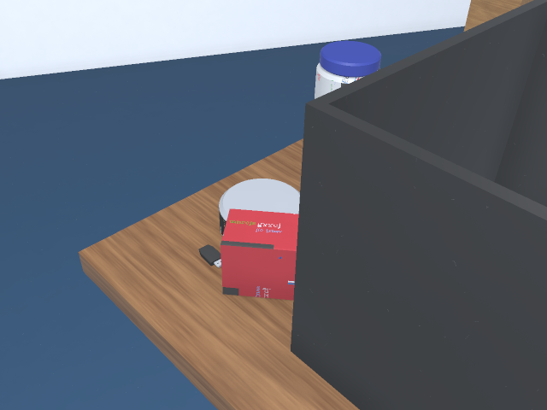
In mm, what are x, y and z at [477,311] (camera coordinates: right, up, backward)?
(103, -54, -284)

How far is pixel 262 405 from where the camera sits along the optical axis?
40.9cm

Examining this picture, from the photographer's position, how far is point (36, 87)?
2.675 m

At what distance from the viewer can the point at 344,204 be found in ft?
1.068

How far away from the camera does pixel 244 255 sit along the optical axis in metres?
0.463

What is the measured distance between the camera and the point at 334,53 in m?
0.579

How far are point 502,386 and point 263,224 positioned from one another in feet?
0.784

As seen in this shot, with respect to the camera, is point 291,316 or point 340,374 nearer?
point 340,374

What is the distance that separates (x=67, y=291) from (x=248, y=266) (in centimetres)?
132.5

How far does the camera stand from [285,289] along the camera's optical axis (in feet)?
1.583

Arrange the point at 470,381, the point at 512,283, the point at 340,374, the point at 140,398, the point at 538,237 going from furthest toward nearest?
the point at 140,398 → the point at 340,374 → the point at 470,381 → the point at 512,283 → the point at 538,237

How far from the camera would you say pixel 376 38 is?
3.261m

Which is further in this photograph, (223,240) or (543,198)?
(543,198)

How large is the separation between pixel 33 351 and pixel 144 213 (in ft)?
2.016

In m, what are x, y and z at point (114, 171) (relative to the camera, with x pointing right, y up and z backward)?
(-0.607, 0.129, -2.135)

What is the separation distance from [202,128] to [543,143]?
197.3cm

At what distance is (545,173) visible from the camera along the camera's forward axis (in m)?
0.540

